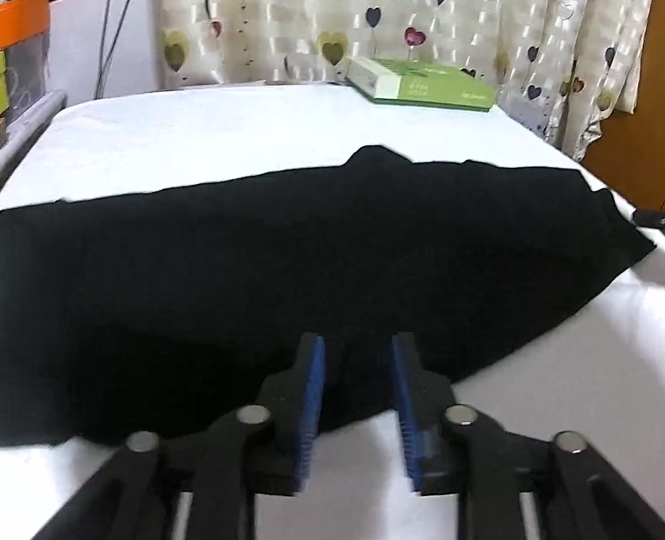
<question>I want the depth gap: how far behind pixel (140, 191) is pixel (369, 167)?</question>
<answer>4.9cm</answer>
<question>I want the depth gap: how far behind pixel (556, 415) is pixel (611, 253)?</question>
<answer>11.5cm</answer>
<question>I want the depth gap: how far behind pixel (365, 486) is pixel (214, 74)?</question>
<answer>40.3cm</answer>
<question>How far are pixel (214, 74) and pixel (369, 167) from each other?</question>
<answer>40.2cm</answer>
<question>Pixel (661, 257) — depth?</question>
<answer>30.2cm</answer>
